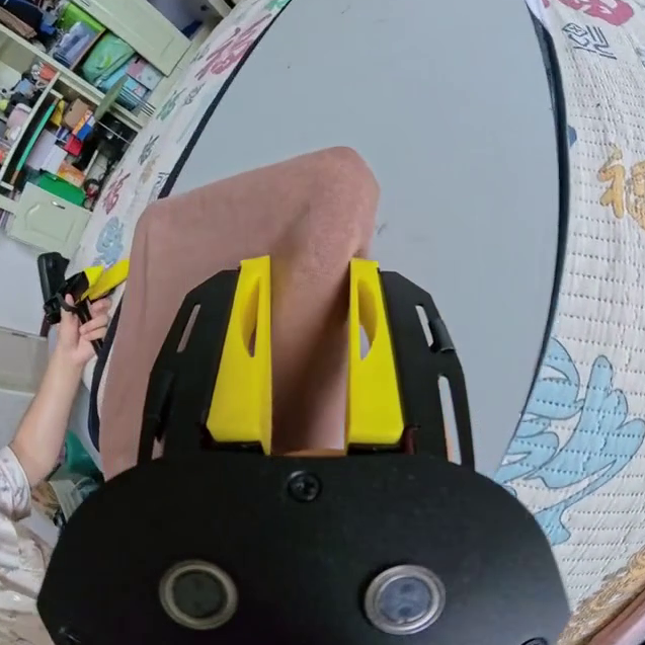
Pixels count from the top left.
For this image, determine the depth of the surface at 396,132.
Answer:
27.9cm
Quick one: the surface at 426,188 nearer the lens than the surface at 101,76?
Answer:
Yes
which one is more distant the surface at 542,320 or the surface at 429,158
Answer:
The surface at 429,158
I want the one farther from the camera, the surface at 489,159 or the surface at 76,217.
Answer:
The surface at 76,217
